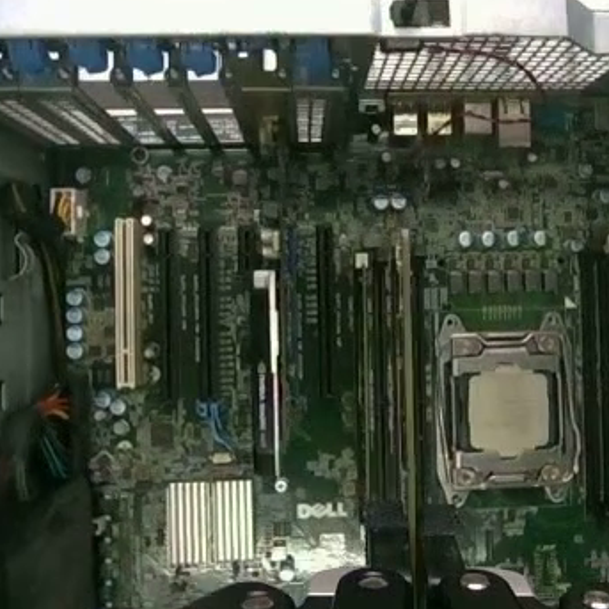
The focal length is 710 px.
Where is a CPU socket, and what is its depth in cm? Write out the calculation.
Location: (506, 432)
Edges: (505, 333), (509, 487)
Size in pixels = sqrt((509 - 505)^2 + (487 - 333)^2) = 154 px
Real size ≈ 8.2 cm
Distance from the camera = focal length * real size / size in pixels = 710 * 8.2 / 154 = 37.8 cm
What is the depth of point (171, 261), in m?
0.364
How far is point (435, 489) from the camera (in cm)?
37.4
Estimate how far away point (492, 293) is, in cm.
38.1
